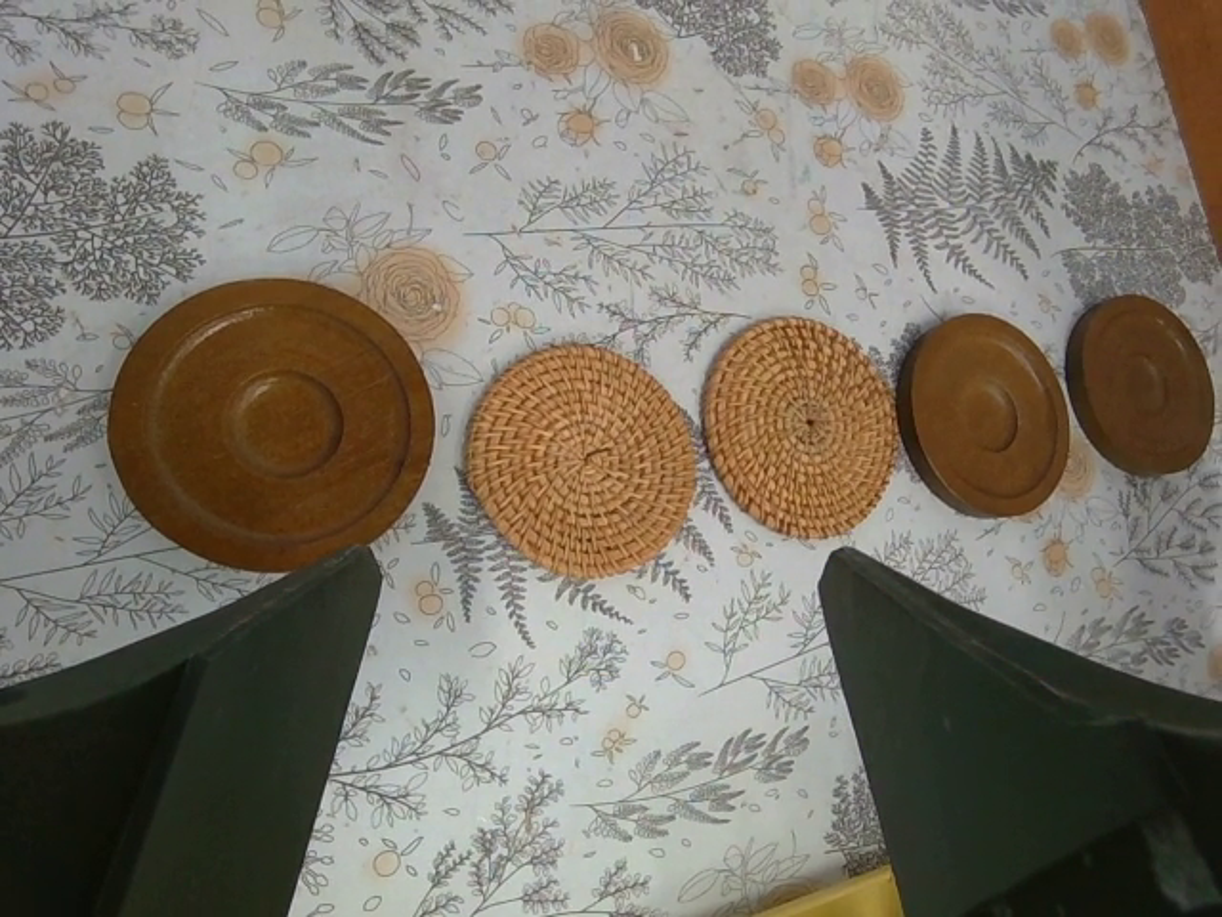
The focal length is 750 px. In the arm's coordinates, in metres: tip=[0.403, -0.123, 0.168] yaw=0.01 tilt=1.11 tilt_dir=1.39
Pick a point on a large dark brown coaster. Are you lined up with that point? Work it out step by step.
Large dark brown coaster: at (273, 405)
Where the gripper would land if it went straight down: (461, 590)
Gap right in the image ~ -0.073 m
Gap up in the image ~ 0.066 m
Image right, in the arm's axes = (cos(yaw), sin(yaw)) = (cos(0.01), sin(0.01)) = (1.000, 0.010)
Image up, in the arm's axes = (-sin(yaw), cos(yaw)) = (-0.010, 1.000)
Move = gap right * image right + gap up * image up = -0.073 * (1.000, 0.010) + 0.066 * (-0.010, 1.000) = (-0.074, 0.065) m
Target = tip + move = (0.403, -0.123) + (-0.074, 0.065) = (0.329, -0.058) m
Distance to move = sqrt((-0.074)**2 + 0.065**2) = 0.098 m
Lined up (within 0.02 m)? 0.098 >= 0.02, so no
